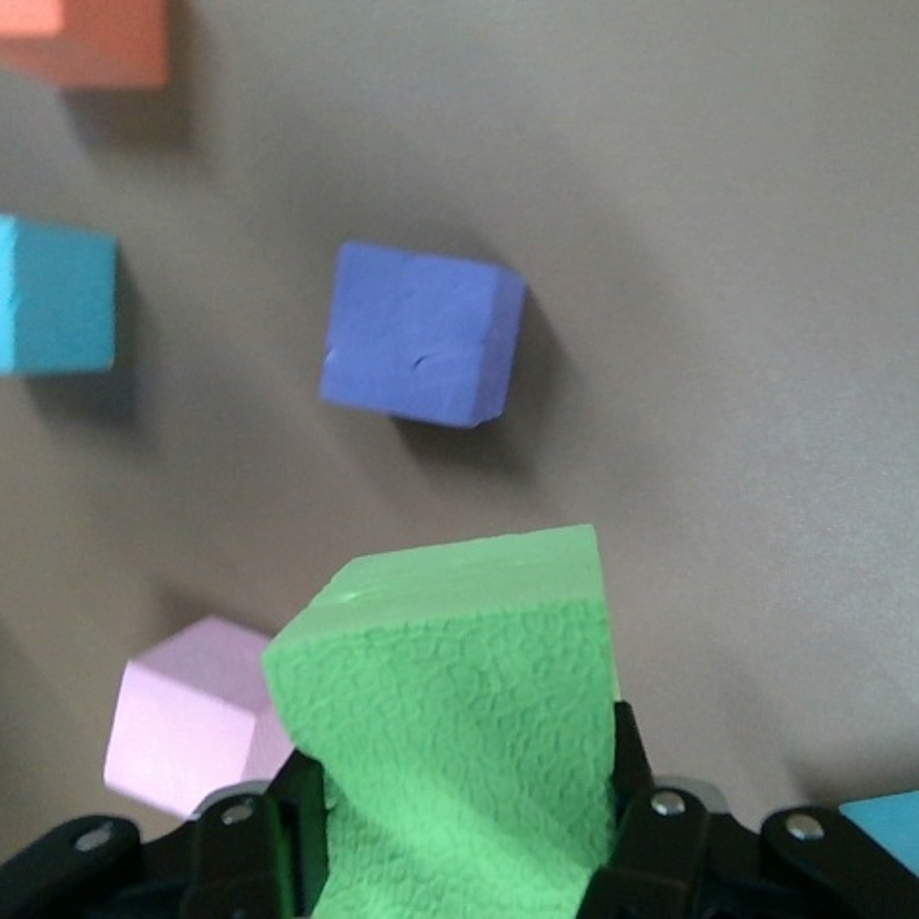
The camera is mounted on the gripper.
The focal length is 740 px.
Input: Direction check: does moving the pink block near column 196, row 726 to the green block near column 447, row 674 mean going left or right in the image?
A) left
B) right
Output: B
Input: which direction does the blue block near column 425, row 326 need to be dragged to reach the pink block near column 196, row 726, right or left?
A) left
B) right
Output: A
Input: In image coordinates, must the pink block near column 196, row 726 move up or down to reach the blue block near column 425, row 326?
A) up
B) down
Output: A
